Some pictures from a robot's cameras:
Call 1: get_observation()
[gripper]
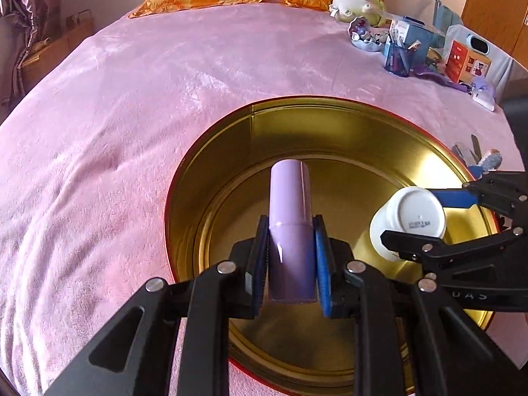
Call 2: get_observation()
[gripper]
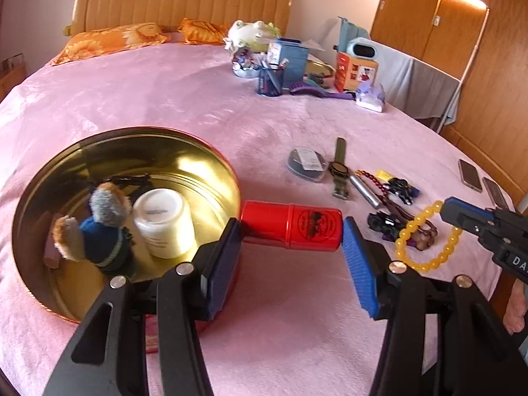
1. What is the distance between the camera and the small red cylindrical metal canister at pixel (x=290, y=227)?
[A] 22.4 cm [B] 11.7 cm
[B] 11.7 cm
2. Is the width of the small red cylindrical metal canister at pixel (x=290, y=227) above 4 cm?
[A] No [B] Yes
[A] No
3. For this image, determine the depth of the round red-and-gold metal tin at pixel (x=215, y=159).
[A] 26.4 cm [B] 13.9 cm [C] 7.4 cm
[A] 26.4 cm
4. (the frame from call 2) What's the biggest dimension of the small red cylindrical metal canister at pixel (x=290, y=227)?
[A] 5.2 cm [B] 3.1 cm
[A] 5.2 cm
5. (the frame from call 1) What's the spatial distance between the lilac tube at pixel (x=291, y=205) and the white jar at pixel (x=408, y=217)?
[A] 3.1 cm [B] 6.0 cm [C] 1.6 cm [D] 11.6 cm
[D] 11.6 cm
